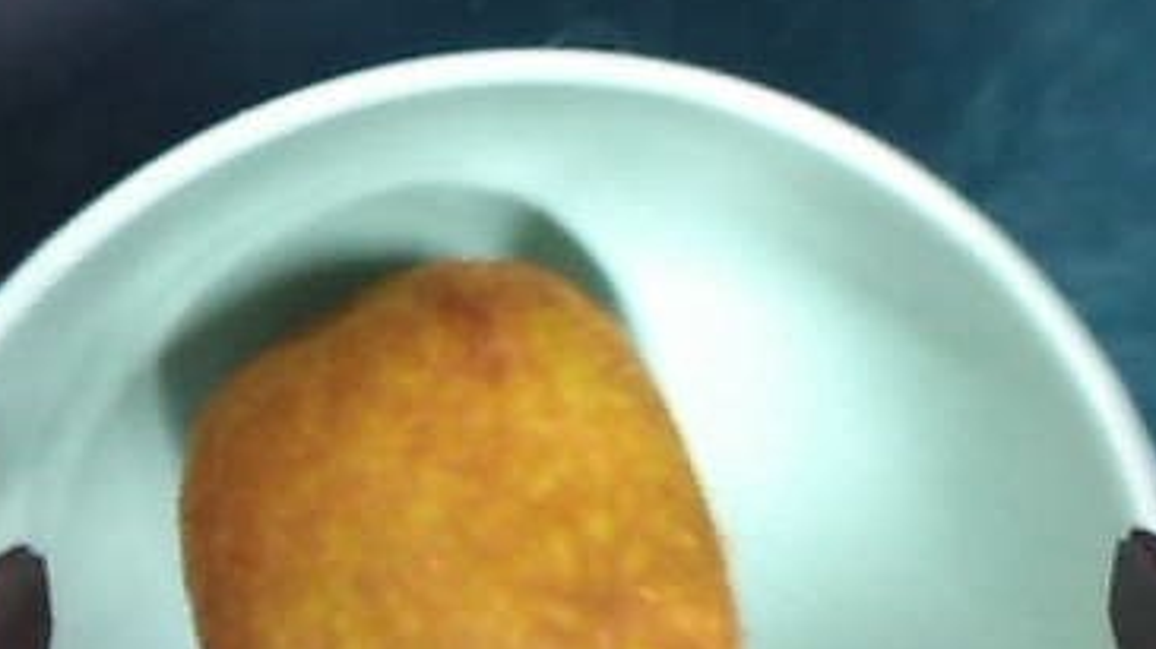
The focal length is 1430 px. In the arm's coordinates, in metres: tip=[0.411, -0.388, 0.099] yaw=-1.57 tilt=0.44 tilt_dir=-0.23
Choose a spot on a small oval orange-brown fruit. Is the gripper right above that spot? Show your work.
Small oval orange-brown fruit: at (463, 612)
Where the gripper would land: (581, 552)
Gap right in the image ≈ -0.012 m
Gap up in the image ≈ -0.005 m
Image right, in the arm's axes = (cos(yaw), sin(yaw)) = (cos(-1.57), sin(-1.57)) = (0.001, -1.000)
Image up, in the arm's axes = (-sin(yaw), cos(yaw)) = (1.000, 0.001)
Move = gap right × image right + gap up × image up = -0.012 × (0.001, -1.000) + (-0.005) × (1.000, 0.001) = (-0.005, 0.012) m
Goal = tip + move = (0.411, -0.388) + (-0.005, 0.012) = (0.406, -0.376) m
Length of the move = √((-0.005)² + 0.012²) = 0.013 m
Lined up (within 0.02 m)? 0.013 < 0.02, so yes
